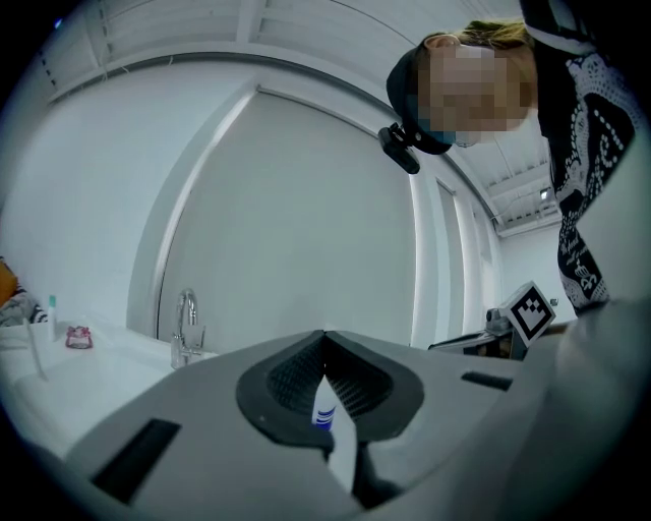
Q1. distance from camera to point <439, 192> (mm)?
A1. 1589

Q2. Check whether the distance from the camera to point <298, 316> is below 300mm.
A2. no

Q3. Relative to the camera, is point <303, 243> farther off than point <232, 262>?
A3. yes

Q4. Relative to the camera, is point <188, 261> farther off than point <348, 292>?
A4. no

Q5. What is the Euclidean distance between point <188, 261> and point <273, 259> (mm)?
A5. 402

